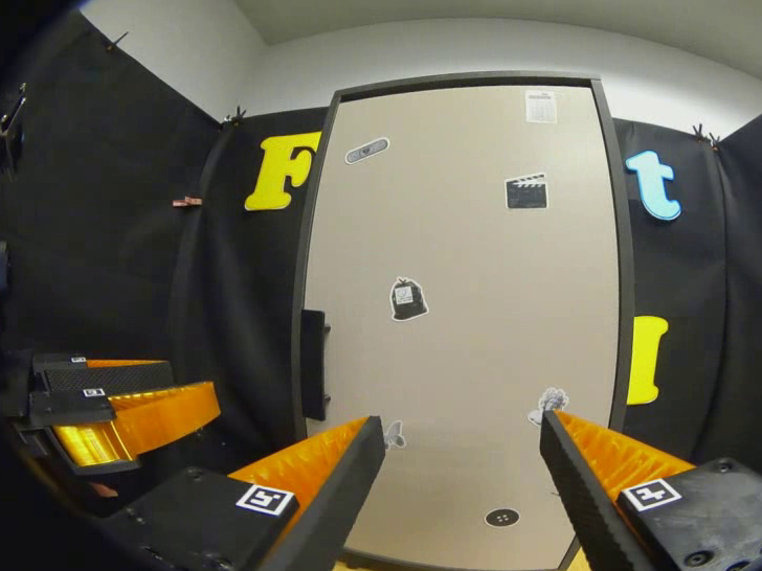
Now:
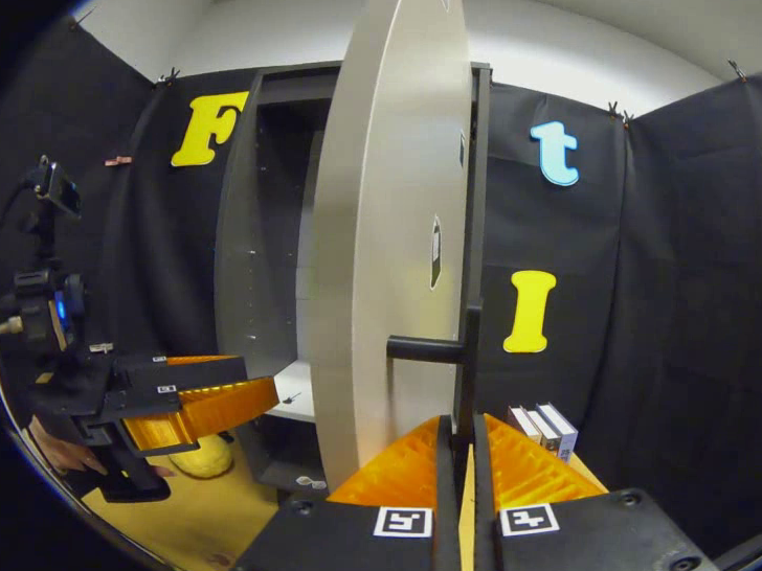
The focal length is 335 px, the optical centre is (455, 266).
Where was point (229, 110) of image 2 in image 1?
[303, 151]
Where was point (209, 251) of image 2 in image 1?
[289, 300]
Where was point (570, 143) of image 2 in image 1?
[667, 173]
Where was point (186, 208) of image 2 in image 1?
[261, 255]
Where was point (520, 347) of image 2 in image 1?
[635, 399]
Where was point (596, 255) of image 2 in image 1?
[705, 293]
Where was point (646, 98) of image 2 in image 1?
[724, 119]
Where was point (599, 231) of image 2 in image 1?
[706, 266]
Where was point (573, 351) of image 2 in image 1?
[684, 398]
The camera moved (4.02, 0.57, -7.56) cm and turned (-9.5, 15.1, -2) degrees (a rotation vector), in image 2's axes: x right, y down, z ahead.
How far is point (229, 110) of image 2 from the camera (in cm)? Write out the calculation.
Same point in image 1: (303, 151)
Lens distortion: too large to triangulate
Estimated depth ≈ 75.9 cm
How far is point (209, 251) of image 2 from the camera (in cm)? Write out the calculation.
Same point in image 1: (289, 300)
Lens distortion: too large to triangulate
Estimated depth ≈ 77.1 cm
